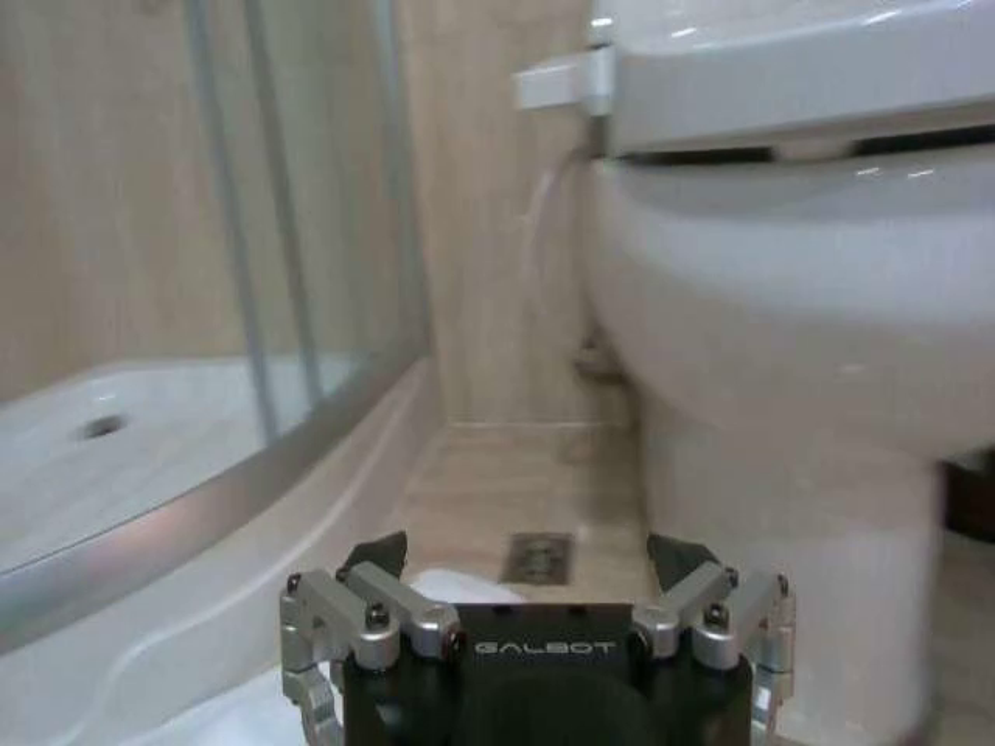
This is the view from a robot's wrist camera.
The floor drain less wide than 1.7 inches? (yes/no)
No
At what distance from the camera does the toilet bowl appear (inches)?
13.0 inches
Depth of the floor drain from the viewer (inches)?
31.4 inches
